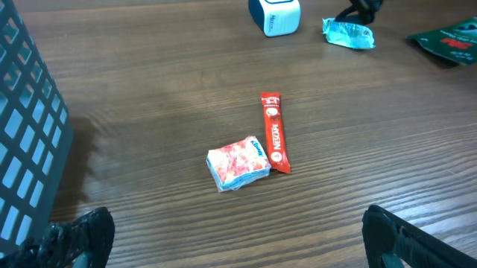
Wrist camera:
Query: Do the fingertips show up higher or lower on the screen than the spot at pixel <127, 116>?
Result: lower
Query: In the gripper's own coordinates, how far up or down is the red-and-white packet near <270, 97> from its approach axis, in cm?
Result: down by 5 centimeters
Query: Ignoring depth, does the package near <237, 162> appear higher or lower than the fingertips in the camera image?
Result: higher
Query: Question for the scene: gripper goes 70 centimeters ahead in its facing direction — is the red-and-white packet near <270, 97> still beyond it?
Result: no
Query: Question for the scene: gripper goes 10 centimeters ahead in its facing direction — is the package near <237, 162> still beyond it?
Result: yes
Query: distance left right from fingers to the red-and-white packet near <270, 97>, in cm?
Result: right by 5 centimeters
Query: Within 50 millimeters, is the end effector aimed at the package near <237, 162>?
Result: no
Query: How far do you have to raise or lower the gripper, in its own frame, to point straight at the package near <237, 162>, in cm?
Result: down by 9 centimeters
